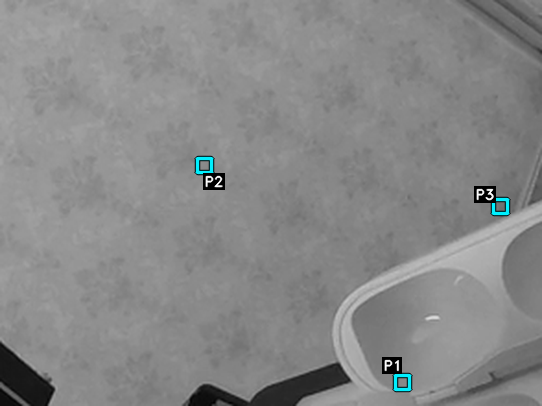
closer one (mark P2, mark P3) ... mark P2
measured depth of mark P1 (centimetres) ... 11.7
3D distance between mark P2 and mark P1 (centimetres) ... 61.1
